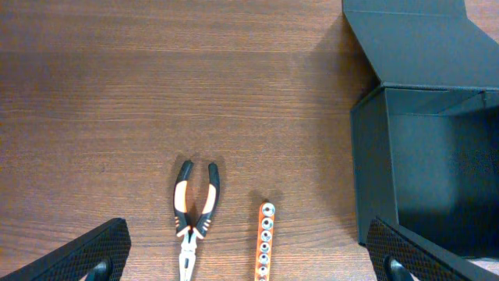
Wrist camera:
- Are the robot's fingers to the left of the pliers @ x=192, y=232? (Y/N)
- N
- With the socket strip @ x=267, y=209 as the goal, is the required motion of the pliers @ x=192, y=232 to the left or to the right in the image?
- right
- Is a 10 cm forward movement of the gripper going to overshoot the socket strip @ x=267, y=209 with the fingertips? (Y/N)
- N
